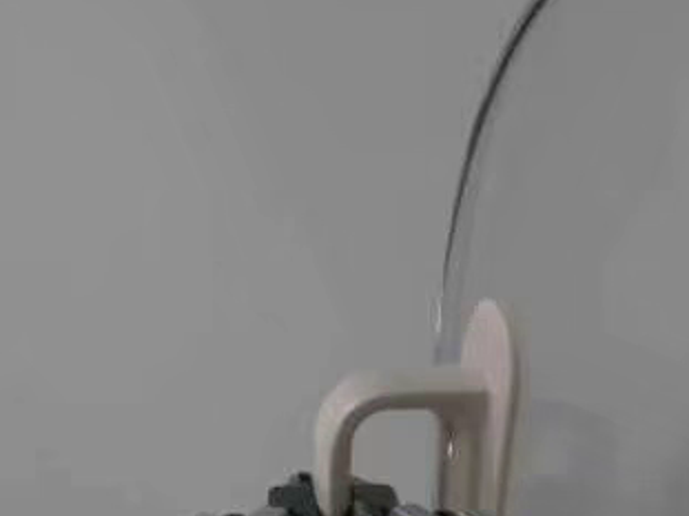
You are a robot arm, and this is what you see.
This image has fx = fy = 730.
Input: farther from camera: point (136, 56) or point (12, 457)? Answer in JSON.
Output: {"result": "point (12, 457)"}
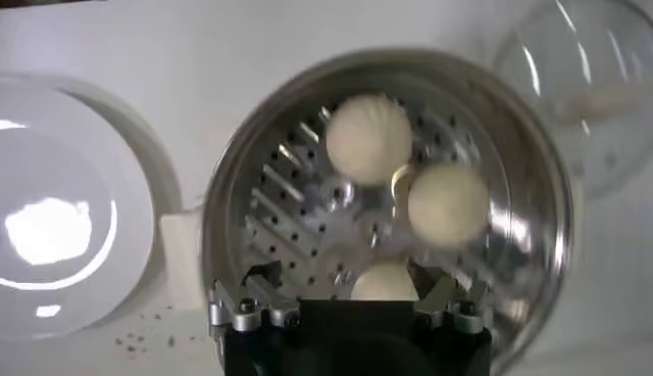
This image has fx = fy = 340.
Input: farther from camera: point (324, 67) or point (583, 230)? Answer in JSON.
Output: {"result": "point (583, 230)"}
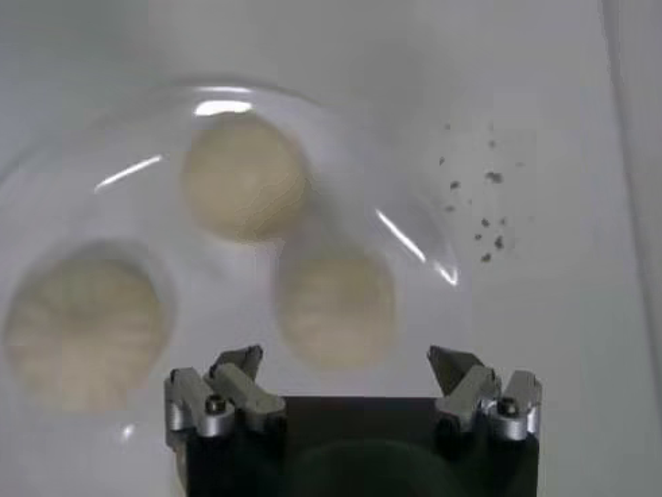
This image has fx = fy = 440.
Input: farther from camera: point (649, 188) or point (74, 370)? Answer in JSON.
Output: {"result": "point (649, 188)"}
